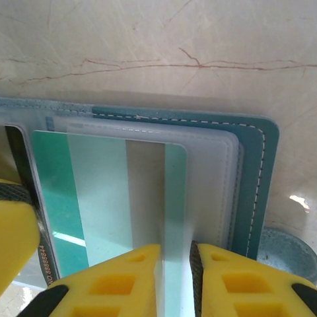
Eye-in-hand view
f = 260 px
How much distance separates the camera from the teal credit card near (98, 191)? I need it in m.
It's 0.093 m away.

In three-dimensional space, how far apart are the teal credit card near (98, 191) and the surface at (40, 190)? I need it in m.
Looks like 0.025 m.

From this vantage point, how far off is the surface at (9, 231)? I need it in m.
I'd estimate 0.078 m.

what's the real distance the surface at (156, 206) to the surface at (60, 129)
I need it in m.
~0.041 m

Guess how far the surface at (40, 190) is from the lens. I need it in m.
The surface at (40, 190) sits about 0.101 m away.

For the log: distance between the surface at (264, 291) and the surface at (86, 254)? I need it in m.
It's about 0.072 m.

